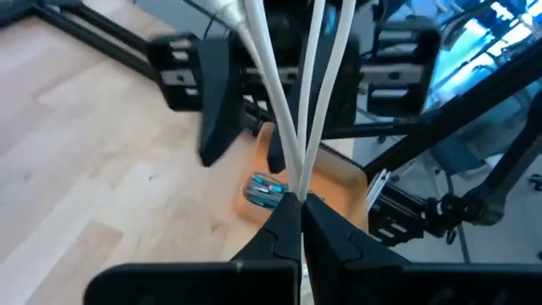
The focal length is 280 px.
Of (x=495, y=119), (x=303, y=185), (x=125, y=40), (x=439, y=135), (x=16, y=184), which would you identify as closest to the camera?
(x=303, y=185)

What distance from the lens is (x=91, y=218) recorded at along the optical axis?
0.38 metres

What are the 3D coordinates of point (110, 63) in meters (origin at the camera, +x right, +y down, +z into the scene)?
(-0.317, -0.180, 0.529)

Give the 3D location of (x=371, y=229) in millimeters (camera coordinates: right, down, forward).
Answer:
(261, 196, 728)

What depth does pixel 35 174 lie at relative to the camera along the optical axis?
375 millimetres

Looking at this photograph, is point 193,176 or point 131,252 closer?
point 131,252

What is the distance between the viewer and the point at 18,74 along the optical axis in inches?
17.19

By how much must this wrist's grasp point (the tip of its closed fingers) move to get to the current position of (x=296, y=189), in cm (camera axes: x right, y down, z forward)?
(-0.1, -0.6, -0.5)

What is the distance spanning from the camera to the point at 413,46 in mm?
152

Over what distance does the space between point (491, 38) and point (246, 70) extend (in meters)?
4.17

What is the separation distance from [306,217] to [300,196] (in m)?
0.01

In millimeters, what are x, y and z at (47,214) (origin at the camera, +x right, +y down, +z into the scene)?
(-298, 78, 357)

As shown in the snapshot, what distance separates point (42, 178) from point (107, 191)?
8.2 cm

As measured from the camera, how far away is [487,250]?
2.29m

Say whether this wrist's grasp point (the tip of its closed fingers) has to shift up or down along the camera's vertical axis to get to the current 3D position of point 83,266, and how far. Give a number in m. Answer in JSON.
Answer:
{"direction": "down", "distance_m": 0.123}

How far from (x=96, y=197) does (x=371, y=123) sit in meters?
0.48

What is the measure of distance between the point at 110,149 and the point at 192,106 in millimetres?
303

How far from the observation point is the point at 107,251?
1.201 feet

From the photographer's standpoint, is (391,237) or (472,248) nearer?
(391,237)

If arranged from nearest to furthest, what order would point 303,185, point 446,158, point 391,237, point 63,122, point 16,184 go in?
point 303,185
point 16,184
point 63,122
point 391,237
point 446,158

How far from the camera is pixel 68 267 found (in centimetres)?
33.9

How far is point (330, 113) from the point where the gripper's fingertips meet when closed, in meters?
0.08

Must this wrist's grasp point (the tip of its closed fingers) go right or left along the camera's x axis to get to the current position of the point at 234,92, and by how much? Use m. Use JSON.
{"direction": "left", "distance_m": 0.034}

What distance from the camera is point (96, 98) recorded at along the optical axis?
0.48m

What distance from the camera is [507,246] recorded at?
2453 mm

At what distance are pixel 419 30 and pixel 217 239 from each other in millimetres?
398

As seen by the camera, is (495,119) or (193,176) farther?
(495,119)
